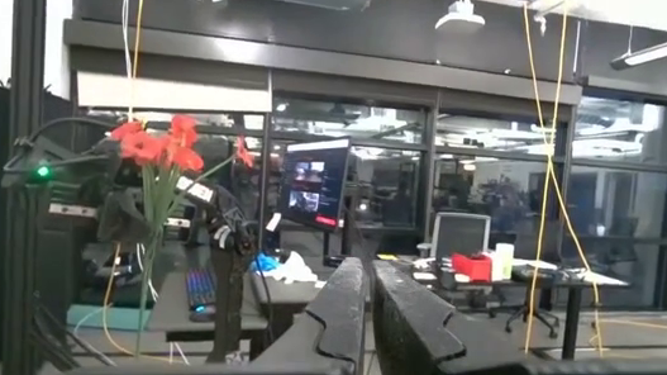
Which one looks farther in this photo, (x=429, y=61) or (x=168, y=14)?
(x=429, y=61)

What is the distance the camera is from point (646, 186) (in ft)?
14.131

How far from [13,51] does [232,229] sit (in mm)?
446

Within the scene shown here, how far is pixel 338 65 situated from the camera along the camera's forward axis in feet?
11.873

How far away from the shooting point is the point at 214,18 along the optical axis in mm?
3407

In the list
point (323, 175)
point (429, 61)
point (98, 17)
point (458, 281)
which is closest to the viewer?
point (323, 175)

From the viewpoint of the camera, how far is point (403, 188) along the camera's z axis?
3917 millimetres

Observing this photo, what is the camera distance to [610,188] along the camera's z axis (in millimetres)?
4236

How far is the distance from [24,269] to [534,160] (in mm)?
4240

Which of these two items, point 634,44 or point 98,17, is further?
point 634,44

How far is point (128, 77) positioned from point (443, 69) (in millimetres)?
2742

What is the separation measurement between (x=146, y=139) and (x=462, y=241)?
10.551 ft

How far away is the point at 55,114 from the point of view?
258.0 cm

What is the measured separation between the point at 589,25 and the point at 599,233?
82.13 inches

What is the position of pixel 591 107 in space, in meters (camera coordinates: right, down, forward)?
(2.595, -0.807, 4.120)

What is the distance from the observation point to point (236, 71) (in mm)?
3596

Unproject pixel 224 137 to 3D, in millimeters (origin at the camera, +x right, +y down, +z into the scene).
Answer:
(-963, -441, 3646)

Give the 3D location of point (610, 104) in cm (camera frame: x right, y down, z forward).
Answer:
(281.6, -84.1, 416.1)

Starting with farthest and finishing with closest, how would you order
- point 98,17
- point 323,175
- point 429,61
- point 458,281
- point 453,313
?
point 429,61 → point 98,17 → point 458,281 → point 323,175 → point 453,313

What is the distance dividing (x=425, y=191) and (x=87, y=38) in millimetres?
3136

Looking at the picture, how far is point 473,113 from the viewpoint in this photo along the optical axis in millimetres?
3926

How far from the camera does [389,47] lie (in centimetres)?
368.6
